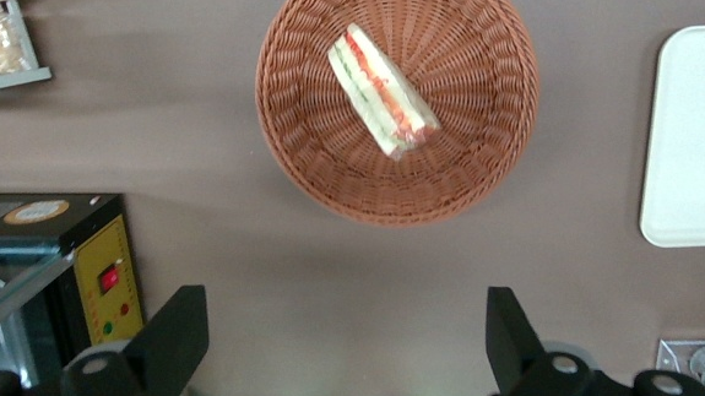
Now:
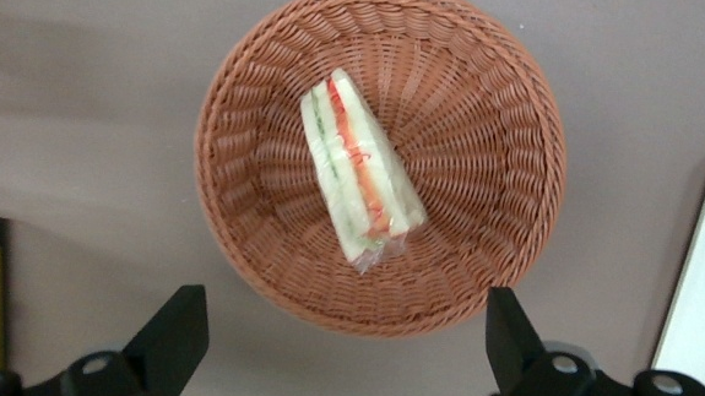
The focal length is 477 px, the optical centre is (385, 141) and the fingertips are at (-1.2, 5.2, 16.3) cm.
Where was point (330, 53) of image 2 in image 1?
[342, 14]
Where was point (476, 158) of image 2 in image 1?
[469, 73]
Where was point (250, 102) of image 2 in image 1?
[290, 63]
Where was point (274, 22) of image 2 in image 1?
out of view
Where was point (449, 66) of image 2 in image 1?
[435, 6]
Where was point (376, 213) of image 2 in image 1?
[400, 117]
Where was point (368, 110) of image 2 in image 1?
[380, 51]
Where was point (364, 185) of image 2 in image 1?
[388, 101]
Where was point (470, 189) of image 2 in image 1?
[469, 99]
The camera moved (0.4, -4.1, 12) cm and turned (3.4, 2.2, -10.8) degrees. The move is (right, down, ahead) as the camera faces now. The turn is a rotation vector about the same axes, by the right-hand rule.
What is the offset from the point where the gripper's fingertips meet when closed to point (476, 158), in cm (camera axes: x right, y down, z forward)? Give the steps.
Match in image 1: (469, 73)
Lens distortion: small
Without the rotation = (469, 73) rotated by (-3.4, -2.2, 10.8) degrees = (458, 117)
Parallax in y = 117 − 158 = -41 px
Pixels from centre = 117 − 141 = -24 px
Depth = (focal length × move down − pixels from centre × move ahead) ÷ parallax = (477 × (-4.1) − (-24) × 12) ÷ (-41) = (-1955.7 − (-288)) ÷ (-41) = -1667.7 ÷ (-41) = 40.7 cm
Right of the camera = (x − centre x) × depth ÷ focal length = (476 − 385) × 40.7 ÷ 477 = 7.8 cm
Down from the camera = (y − centre y) × depth ÷ focal length = (158 − 141) × 40.7 ÷ 477 = 1.5 cm
Offset = (right, down, depth) − fingertips = (7.8, 1.5, 40.7) − (-1.2, 5.2, 16.3) = (9.0, -3.7, 24.4) cm
Would closing now pinch that exact spot? no
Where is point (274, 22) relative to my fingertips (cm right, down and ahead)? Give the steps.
Match in image 1: out of view, so can't triangulate
Depth ≈ 35.0 cm
Right of the camera = (x − centre x) × depth ÷ focal length = (274 − 385) × 35.0 ÷ 477 = -8.1 cm
Down from the camera = (y − centre y) × depth ÷ focal length = (22 − 141) × 35.0 ÷ 477 = -8.7 cm
Offset = (right, down, depth) − fingertips = (-8.1, -8.7, 35.0) − (-1.2, 5.2, 16.3) = (-6.9, -13.9, 18.7) cm
Would closing now pinch that exact spot? no
